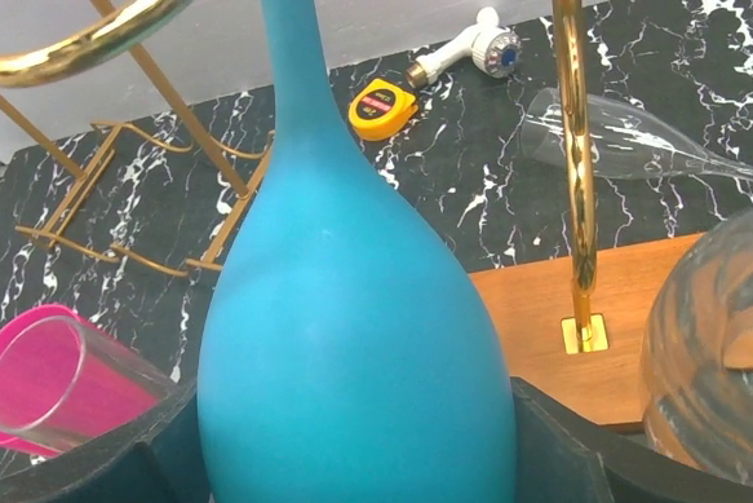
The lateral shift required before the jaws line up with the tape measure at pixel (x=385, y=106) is 22mm to the right.
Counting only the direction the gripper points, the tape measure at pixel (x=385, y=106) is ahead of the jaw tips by 402mm.
